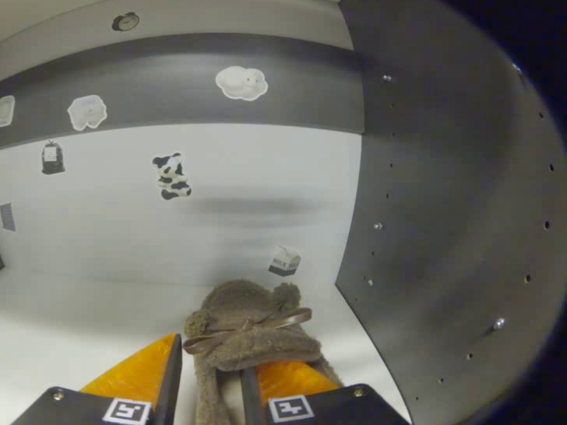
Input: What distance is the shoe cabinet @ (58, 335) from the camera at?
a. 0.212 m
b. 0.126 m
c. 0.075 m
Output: b. 0.126 m
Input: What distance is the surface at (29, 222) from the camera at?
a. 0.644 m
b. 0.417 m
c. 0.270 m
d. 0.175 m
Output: d. 0.175 m
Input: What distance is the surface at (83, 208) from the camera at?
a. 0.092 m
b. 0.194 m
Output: b. 0.194 m
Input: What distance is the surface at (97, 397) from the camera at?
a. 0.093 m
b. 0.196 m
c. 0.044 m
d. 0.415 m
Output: c. 0.044 m
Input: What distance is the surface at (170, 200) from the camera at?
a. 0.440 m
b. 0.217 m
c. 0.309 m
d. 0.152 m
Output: b. 0.217 m
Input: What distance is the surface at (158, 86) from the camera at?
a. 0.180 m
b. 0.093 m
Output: a. 0.180 m
